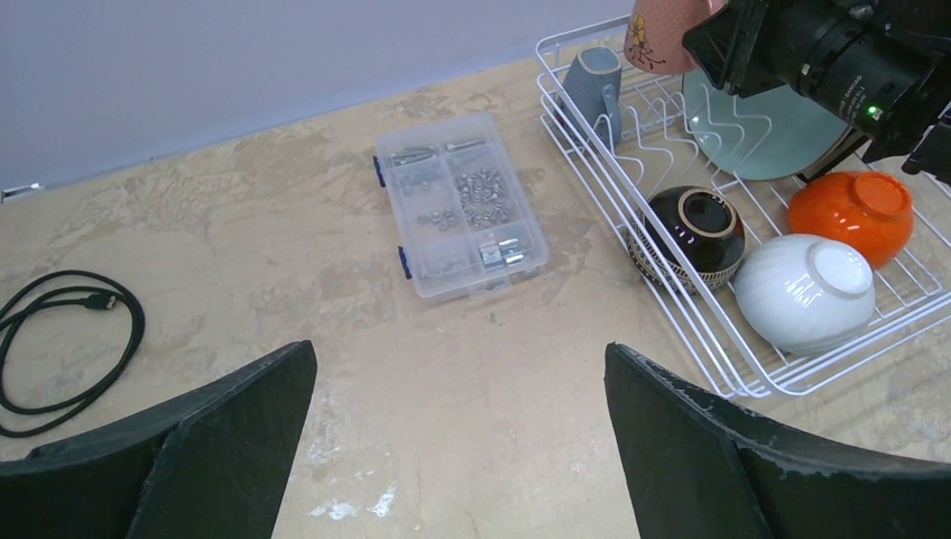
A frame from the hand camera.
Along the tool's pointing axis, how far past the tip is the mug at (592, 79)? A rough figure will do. 15 inches
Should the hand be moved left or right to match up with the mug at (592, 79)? right
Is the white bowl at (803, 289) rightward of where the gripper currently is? yes
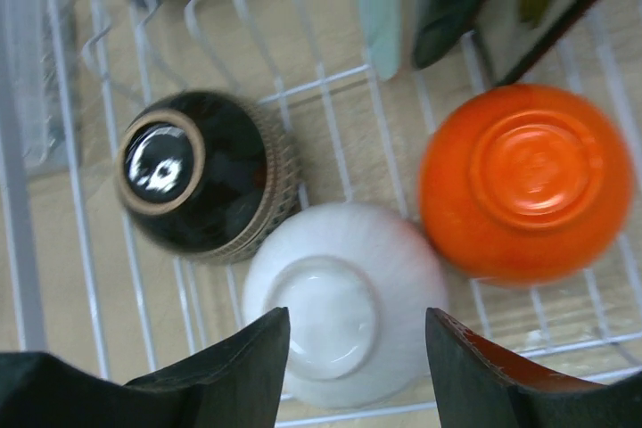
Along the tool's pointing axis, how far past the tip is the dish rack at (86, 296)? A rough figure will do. 4 inches
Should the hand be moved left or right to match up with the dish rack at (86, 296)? left
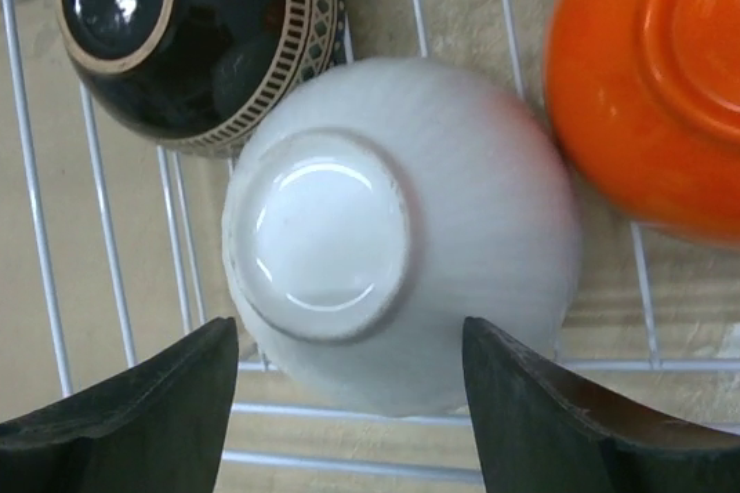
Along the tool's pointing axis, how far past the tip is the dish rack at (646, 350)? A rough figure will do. 1 inch
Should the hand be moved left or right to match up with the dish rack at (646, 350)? right
